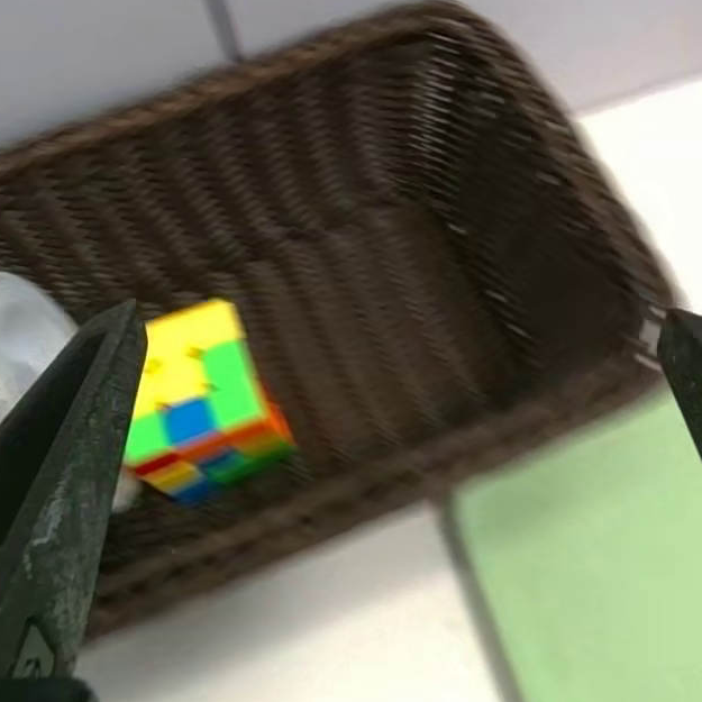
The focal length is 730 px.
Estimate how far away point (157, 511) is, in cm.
32.9
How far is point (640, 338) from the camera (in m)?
0.24
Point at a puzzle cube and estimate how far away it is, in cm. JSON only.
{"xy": [201, 402], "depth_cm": 27.9}
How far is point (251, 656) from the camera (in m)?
0.31
